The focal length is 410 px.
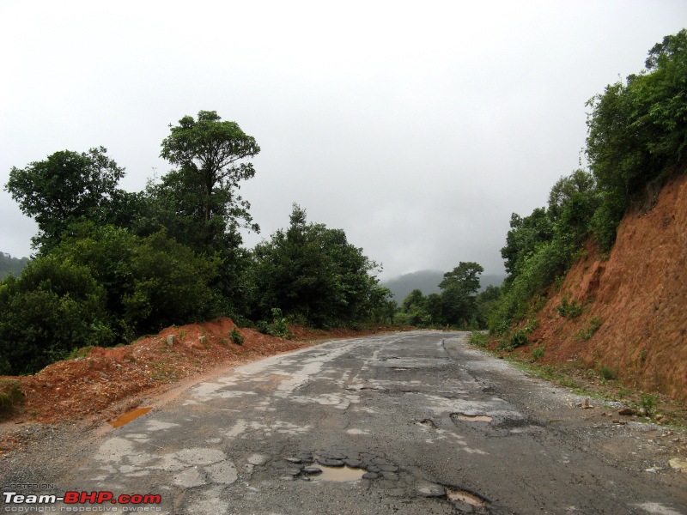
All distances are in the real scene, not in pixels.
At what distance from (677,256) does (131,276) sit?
16.9 metres

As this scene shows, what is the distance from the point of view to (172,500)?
3.35 m

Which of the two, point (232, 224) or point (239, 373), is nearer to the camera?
point (239, 373)

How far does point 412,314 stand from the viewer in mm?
61781

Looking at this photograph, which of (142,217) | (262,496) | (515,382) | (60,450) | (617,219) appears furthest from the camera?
(142,217)

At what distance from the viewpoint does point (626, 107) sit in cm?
1129

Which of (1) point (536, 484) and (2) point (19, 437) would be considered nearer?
(1) point (536, 484)

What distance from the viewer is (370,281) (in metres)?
37.0

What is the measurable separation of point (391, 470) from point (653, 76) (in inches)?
483

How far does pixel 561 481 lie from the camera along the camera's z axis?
3.84 m

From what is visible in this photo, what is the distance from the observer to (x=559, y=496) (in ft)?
11.7

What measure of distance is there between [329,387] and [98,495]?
494 cm

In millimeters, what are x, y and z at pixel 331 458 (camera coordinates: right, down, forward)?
(-131, 2120, 4336)

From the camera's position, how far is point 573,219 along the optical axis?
17484mm

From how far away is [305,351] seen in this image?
15.8 meters

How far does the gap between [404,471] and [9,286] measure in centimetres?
1393

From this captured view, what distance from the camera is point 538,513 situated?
10.7 feet

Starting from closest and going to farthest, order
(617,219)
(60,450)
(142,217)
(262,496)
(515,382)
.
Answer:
(262,496), (60,450), (515,382), (617,219), (142,217)

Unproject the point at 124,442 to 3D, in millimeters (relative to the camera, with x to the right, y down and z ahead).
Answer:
(-2471, 2092, 4656)

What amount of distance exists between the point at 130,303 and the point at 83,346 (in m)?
2.62

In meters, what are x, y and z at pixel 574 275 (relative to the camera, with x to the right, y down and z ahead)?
(8.80, 0.67, 15.71)

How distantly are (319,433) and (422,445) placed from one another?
128 centimetres

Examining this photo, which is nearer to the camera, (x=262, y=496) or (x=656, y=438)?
(x=262, y=496)
